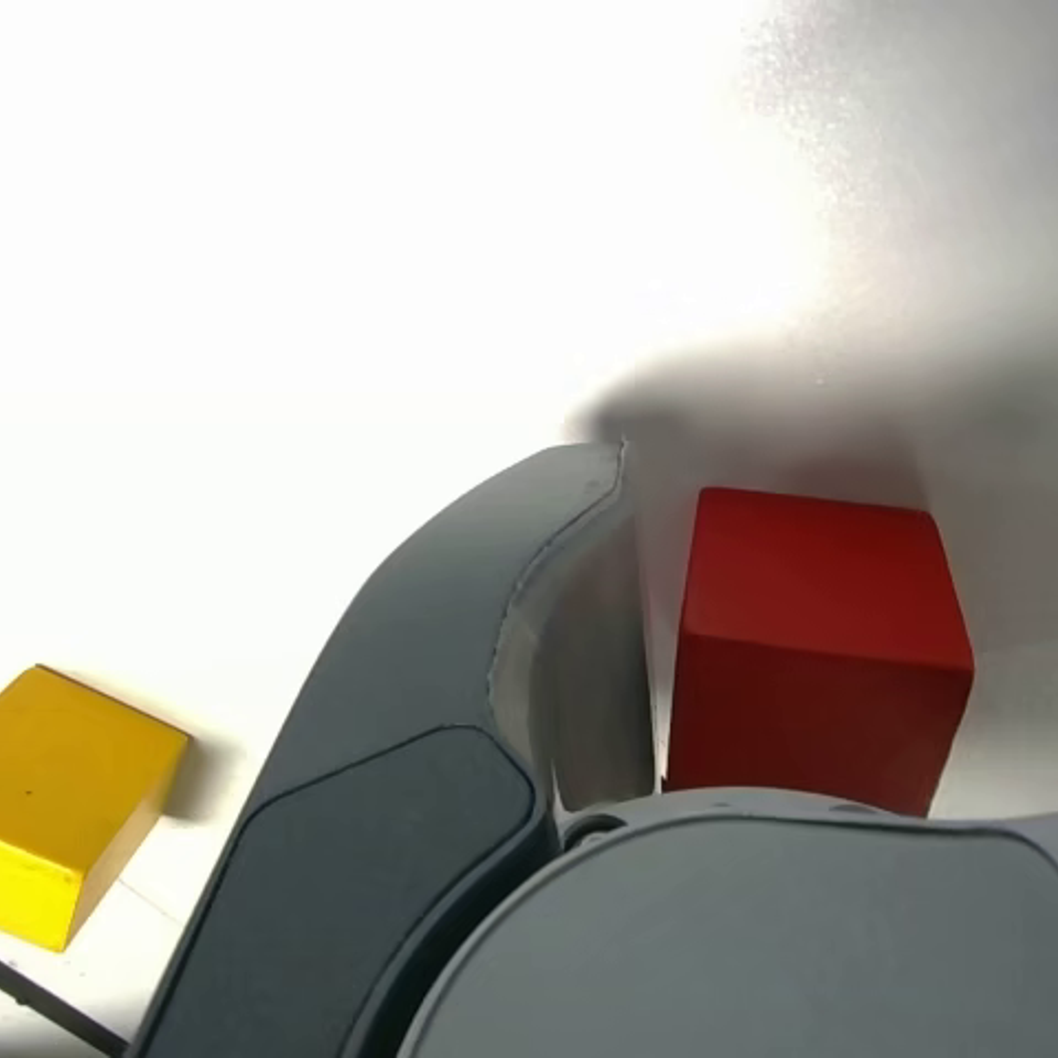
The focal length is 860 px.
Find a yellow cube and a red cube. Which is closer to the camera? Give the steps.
Yellow cube: pixel (49, 792), depth ≈ 18.6 cm
Red cube: pixel (823, 677), depth ≈ 11.4 cm
Depths: 11.4 < 18.6
Answer: red cube
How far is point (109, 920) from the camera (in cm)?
27.1
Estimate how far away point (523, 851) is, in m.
0.067
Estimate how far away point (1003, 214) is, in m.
0.119
